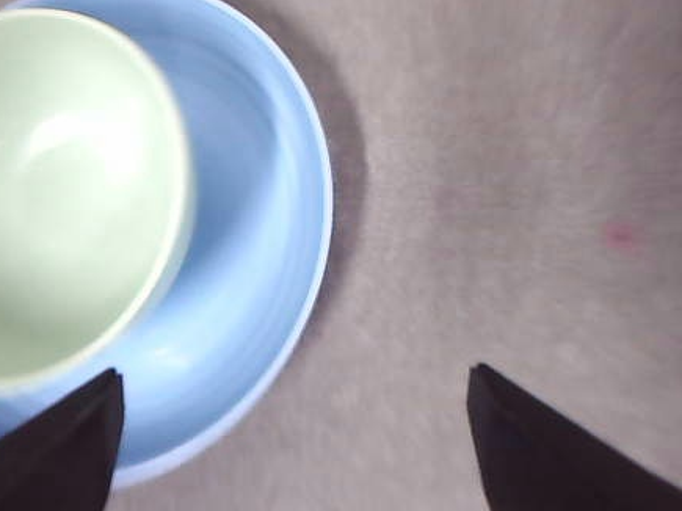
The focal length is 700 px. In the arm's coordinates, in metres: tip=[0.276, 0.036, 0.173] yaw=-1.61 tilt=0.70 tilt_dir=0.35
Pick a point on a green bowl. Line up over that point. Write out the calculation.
Green bowl: at (14, 206)
Where the gripper would land: (415, 405)
Offset right in the image ≈ -0.171 m
Offset up in the image ≈ 0.084 m
Image right, in the arm's axes = (cos(yaw), sin(yaw)) = (cos(-1.61), sin(-1.61)) = (-0.039, -0.999)
Image up, in the arm's axes = (-sin(yaw), cos(yaw)) = (0.999, -0.039)
Move = offset right × image right + offset up × image up = -0.171 × (-0.039, -0.999) + 0.084 × (0.999, -0.039) = (0.091, 0.168) m
New position = tip + move = (0.276, 0.036) + (0.091, 0.168) = (0.367, 0.204) m
Length of the move = √(0.091² + 0.168²) = 0.191 m
Lined up before the move (within 0.02 m)? 0.191 ≥ 0.02, so no
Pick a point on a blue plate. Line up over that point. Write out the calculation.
Blue plate: at (203, 356)
Where the gripper would land: (415, 405)
Offset right in the image ≈ -0.081 m
Offset up in the image ≈ 0.018 m
Image right, in the arm's axes = (cos(yaw), sin(yaw)) = (cos(-1.61), sin(-1.61)) = (-0.039, -0.999)
Image up, in the arm's axes = (-sin(yaw), cos(yaw)) = (0.999, -0.039)
Move = offset right × image right + offset up × image up = -0.081 × (-0.039, -0.999) + 0.018 × (0.999, -0.039) = (0.021, 0.080) m
New position = tip + move = (0.276, 0.036) + (0.021, 0.080) = (0.297, 0.116) m
Length of the move = √(0.021² + 0.080²) = 0.083 m
Lined up before the move (within 0.02 m)? 0.083 ≥ 0.02, so no
